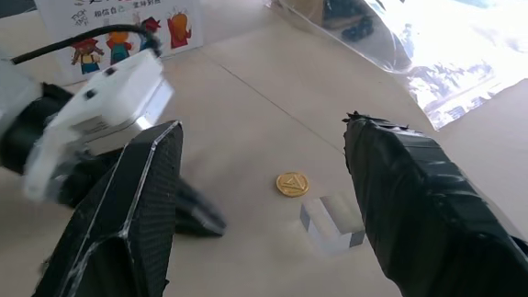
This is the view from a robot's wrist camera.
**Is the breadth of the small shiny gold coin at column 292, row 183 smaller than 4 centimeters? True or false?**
true

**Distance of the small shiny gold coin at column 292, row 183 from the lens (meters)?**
0.259 meters

